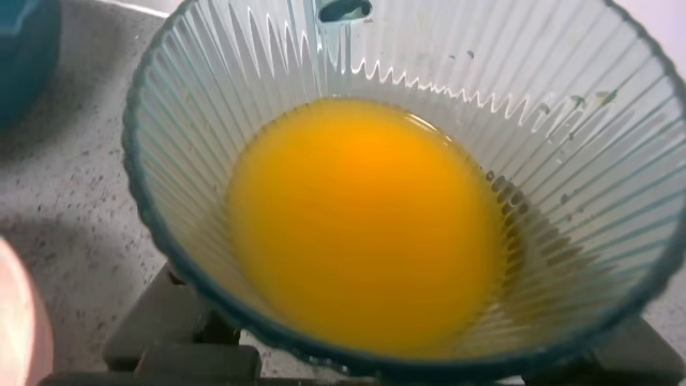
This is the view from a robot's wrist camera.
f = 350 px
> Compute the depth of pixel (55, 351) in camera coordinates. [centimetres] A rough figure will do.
17 centimetres or so.
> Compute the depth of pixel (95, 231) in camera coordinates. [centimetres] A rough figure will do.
21 centimetres or so.
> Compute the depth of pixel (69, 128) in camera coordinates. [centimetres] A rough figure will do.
25 centimetres or so.
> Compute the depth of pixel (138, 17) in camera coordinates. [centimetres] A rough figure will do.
33 centimetres or so.
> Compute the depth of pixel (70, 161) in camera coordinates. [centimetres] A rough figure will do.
23 centimetres or so.
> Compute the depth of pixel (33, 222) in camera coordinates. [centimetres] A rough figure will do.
21 centimetres or so.
